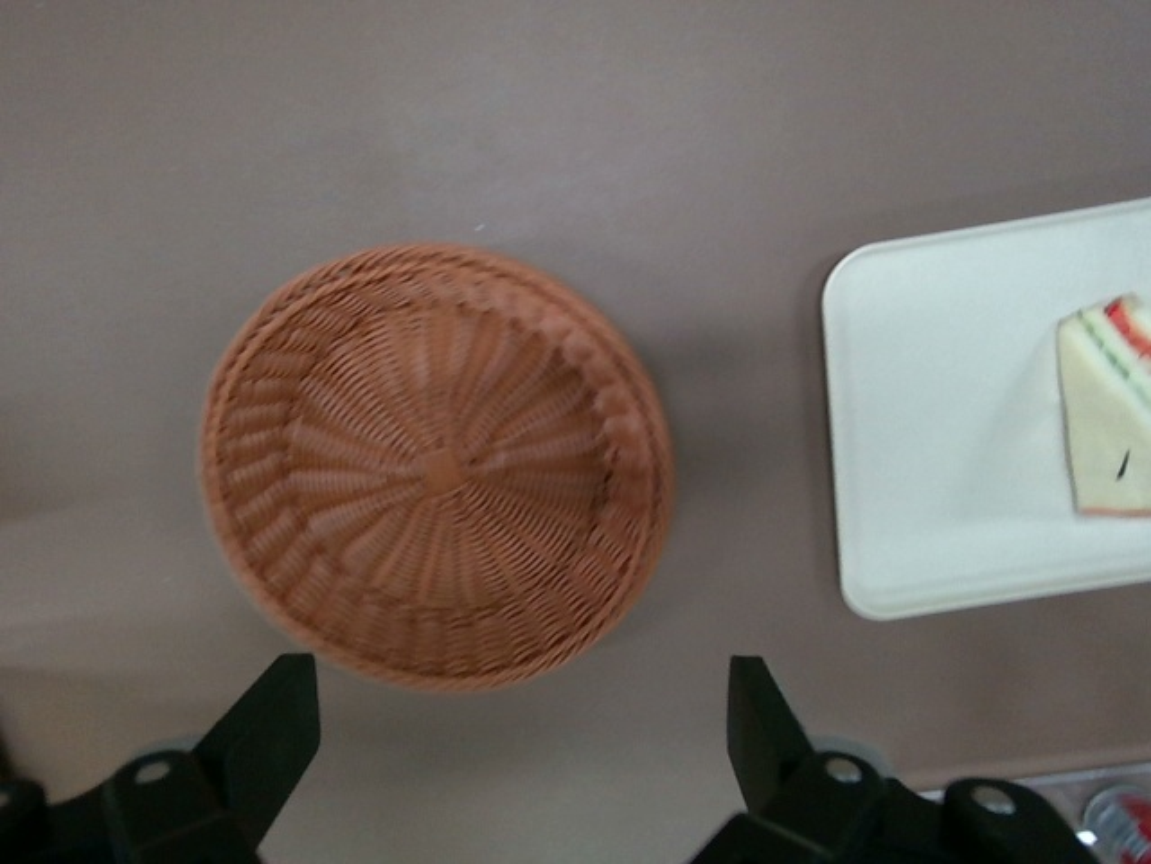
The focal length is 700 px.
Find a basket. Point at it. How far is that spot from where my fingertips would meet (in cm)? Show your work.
Where the fingertips would meet: pixel (528, 665), depth ≈ 16.3 cm
Basket: pixel (437, 449), depth ≈ 47.4 cm
Ahead = object depth - fingertip depth = 47.4 - 16.3 = 31.1 cm
Right of the fingertips ≈ -8.5 cm
Down from the fingertips ≈ -4.7 cm
Total distance = √(ahead² + right² + down²) = √(31.1² + (-8.5)² + (-4.7)²) = 32.6 cm
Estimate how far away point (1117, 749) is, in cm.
55.2
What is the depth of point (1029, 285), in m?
0.452
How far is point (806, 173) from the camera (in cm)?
43.5
